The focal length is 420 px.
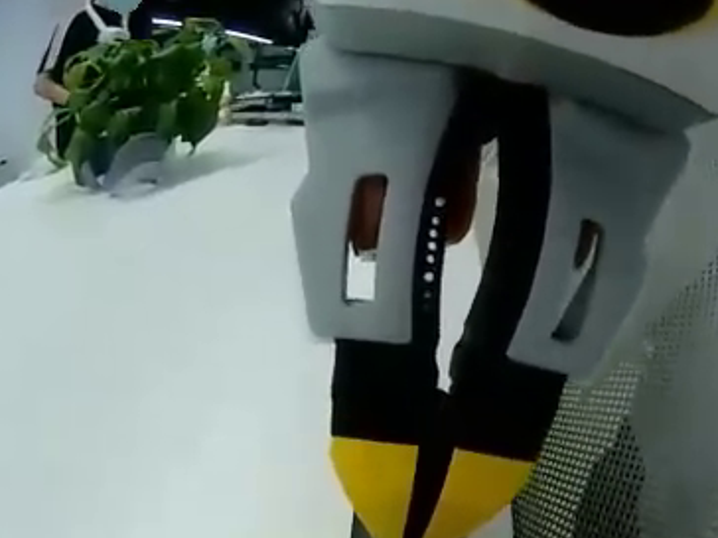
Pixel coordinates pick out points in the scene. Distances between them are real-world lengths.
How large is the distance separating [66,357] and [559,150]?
0.263 m

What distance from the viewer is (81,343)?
219 millimetres

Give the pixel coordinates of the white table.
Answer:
[50,418]

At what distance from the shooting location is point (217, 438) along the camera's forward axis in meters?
0.164

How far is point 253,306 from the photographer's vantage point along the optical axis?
271 millimetres

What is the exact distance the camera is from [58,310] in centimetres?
25.3

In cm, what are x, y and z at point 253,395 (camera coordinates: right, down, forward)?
(-5.2, 5.9, 19.2)

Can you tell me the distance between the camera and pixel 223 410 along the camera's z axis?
18.0 centimetres

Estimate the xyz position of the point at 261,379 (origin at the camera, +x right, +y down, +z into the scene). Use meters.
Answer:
(-0.050, 0.054, 0.203)

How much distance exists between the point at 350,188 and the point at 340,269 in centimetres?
1.6

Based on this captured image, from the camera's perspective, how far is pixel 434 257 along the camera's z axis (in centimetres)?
8.8

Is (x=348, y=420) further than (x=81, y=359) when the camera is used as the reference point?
No

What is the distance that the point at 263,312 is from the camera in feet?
0.867

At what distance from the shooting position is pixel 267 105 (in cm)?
173.3

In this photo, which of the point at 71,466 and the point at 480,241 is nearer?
the point at 71,466

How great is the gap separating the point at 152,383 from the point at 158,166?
0.489m

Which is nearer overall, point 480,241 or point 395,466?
point 395,466

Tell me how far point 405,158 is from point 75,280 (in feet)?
1.086
